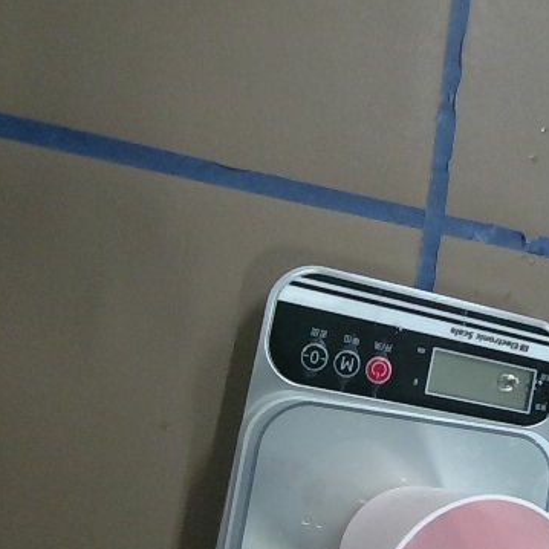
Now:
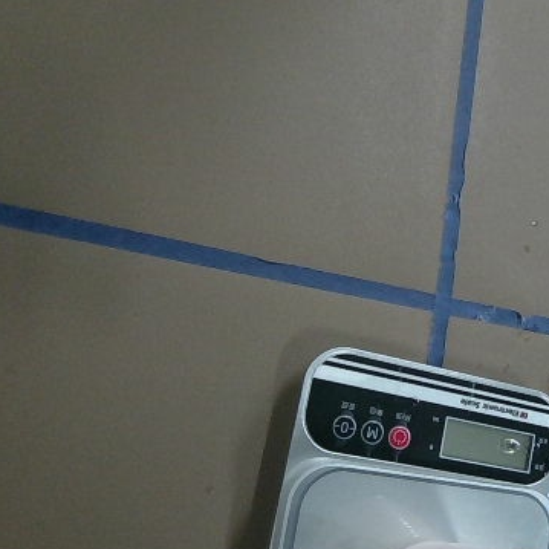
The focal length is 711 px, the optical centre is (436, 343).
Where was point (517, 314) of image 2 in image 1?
[521, 234]
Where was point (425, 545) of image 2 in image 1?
[404, 489]
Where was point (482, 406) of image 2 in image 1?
[475, 336]
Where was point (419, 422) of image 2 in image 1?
[402, 353]
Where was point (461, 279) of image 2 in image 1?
[455, 192]
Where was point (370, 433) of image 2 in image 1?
[345, 364]
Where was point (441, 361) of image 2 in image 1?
[431, 286]
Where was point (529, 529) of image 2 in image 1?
[526, 476]
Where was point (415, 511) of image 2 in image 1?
[393, 453]
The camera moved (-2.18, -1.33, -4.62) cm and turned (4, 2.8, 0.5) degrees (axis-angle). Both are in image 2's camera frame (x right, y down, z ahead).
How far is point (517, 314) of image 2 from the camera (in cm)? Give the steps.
In image 1: (521, 234)
Lens distortion: small
Corrected for the turn = (521, 234) rotated by (-4, -2.8, -0.5) degrees = (485, 284)
Disparity in x = 485 − 517 = -32 px
Pixels from centre = 485 − 436 = 49 px
Depth = (focal length × move right − pixels from centre × move ahead) ÷ disparity = (711 × (-2.18) − 49 × (-4.62)) ÷ (-32) = (-1549.98 − (-226.38)) ÷ (-32) = -1323.6 ÷ (-32) = 41.4 cm
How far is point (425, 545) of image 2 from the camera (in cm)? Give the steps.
In image 1: (404, 489)
Lens distortion: small
Corrected for the turn = (404, 489) rotated by (-4, -2.8, -0.5) degrees = (370, 543)
Disparity in x = 370 − 425 = -55 px
Pixels from centre = 370 − 436 = -66 px
Depth = (focal length × move right − pixels from centre × move ahead) ÷ disparity = (711 × (-2.18) − (-66) × (-4.62)) ÷ (-55) = (-1549.98 − 304.92) ÷ (-55) = -1854.9 ÷ (-55) = 33.7 cm
